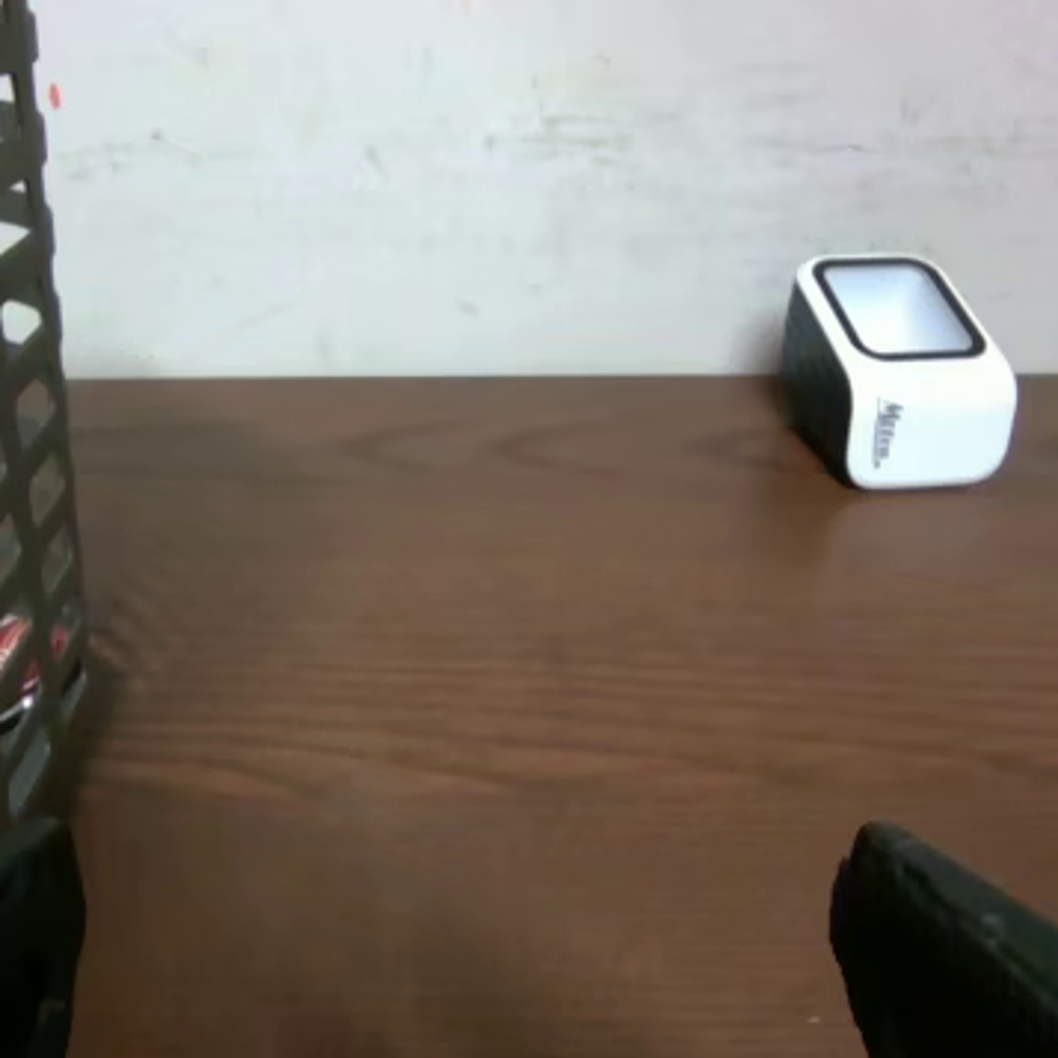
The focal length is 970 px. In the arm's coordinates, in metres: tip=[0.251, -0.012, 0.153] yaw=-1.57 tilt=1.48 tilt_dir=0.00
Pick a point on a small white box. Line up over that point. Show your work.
Small white box: at (905, 368)
Where the gripper would land: below the image
Offset right in the image ≈ 0.221 m
Offset up in the image ≈ 0.372 m
Image right, in the arm's axes = (cos(yaw), sin(yaw)) = (cos(-1.57), sin(-1.57)) = (0.001, -1.000)
Image up, in the arm's axes = (-sin(yaw), cos(yaw)) = (1.000, 0.001)
Move = offset right · image right + offset up · image up = 0.221 · (0.001, -1.000) + 0.372 · (1.000, 0.001) = (0.372, -0.221) m
New position = tip + move = (0.251, -0.012) + (0.372, -0.221) = (0.623, -0.233) m
Distance to move = √(0.372² + (-0.221)²) = 0.433 m
Lined up already (within 0.02 m)? 0.433 ≥ 0.02, so no
